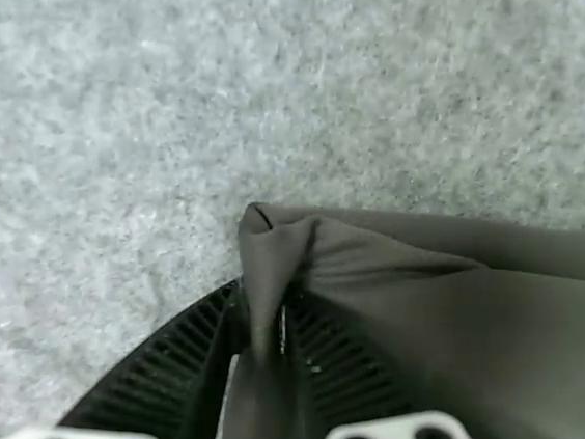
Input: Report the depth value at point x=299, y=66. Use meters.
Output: 0.104 m
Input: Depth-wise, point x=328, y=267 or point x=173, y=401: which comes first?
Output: Point x=173, y=401
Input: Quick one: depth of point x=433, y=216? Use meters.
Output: 0.115 m
